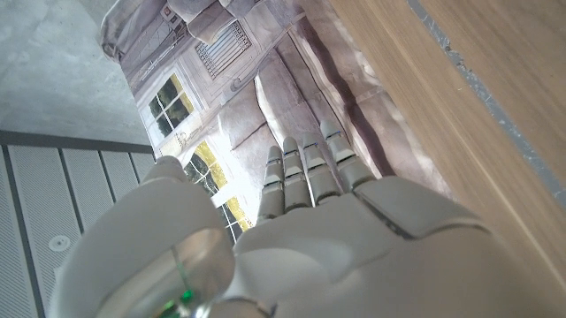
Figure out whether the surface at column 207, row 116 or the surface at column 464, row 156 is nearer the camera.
surface at column 464, row 156
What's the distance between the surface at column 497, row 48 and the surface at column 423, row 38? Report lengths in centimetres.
11.1
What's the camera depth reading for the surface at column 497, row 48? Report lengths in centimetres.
19.5
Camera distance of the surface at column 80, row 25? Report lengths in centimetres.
86.7
